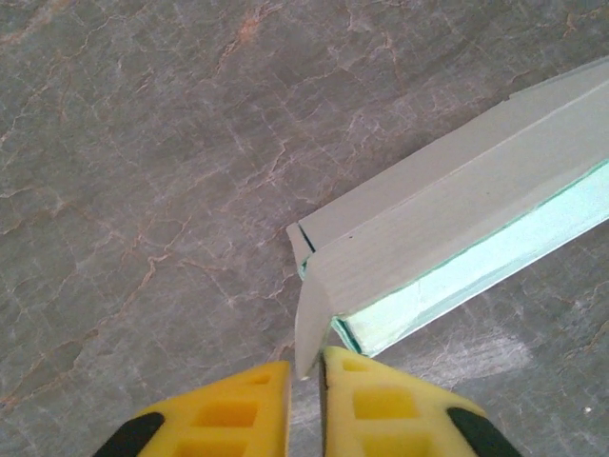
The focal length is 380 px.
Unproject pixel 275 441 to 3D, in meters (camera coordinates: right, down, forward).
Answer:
(-0.004, 0.036, 0.063)

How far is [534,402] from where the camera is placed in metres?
0.225

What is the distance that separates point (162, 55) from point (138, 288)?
14.2 centimetres

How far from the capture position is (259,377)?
78 mm

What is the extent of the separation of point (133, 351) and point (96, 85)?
0.164m

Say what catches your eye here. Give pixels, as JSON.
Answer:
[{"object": "box", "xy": [457, 209]}]

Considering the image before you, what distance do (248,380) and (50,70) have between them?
9.53 inches

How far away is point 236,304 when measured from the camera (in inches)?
8.92

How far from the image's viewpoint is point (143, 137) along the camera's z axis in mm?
226

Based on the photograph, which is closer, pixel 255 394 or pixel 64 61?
pixel 255 394

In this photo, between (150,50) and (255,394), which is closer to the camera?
(255,394)

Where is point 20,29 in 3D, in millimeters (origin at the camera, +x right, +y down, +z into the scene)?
(-170, -122, 226)

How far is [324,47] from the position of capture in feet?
0.737

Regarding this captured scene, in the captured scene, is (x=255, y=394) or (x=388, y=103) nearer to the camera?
(x=255, y=394)

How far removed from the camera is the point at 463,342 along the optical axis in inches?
8.87

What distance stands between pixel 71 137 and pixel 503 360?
0.296 m

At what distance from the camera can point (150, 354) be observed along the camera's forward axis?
0.227 metres

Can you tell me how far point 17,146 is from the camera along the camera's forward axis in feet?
0.744
